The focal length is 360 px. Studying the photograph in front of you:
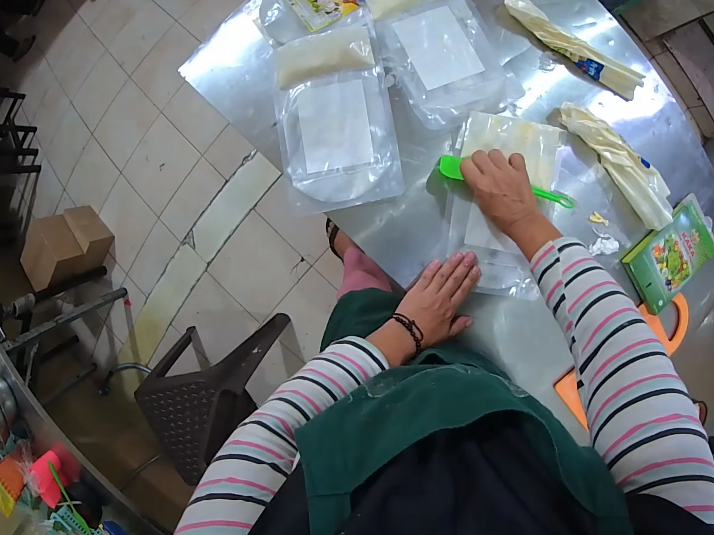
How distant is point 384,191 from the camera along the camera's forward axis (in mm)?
463

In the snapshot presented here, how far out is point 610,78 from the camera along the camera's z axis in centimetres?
40.1

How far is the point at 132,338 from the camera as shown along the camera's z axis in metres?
1.31

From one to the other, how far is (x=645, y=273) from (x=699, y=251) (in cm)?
13.8

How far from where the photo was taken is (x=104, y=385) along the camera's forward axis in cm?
145.7

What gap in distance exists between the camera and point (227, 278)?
1.26 meters

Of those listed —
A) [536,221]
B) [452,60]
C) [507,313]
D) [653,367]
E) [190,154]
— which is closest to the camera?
[653,367]

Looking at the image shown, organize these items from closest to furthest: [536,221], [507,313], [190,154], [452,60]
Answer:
[536,221] < [452,60] < [507,313] < [190,154]

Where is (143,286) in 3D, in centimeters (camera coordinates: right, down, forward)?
(-87.6, 5.5, 127.6)

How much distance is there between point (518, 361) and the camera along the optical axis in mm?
498

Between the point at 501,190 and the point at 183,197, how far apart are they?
1.15 meters

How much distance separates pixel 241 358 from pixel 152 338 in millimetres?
581

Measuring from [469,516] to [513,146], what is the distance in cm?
43.6

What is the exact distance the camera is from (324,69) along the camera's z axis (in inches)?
17.44

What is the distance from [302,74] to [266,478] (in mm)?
469

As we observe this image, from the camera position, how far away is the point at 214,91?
1.519 feet

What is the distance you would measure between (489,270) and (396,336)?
0.17m

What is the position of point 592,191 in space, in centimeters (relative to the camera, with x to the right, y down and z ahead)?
(34.7, -12.5, 45.2)

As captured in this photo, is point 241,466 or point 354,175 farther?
point 354,175

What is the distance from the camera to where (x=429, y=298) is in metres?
0.47

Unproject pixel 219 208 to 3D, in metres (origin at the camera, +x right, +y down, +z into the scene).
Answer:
(-0.497, -0.212, 1.211)

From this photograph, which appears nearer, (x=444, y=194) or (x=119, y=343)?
(x=444, y=194)

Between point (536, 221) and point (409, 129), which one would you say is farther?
point (409, 129)
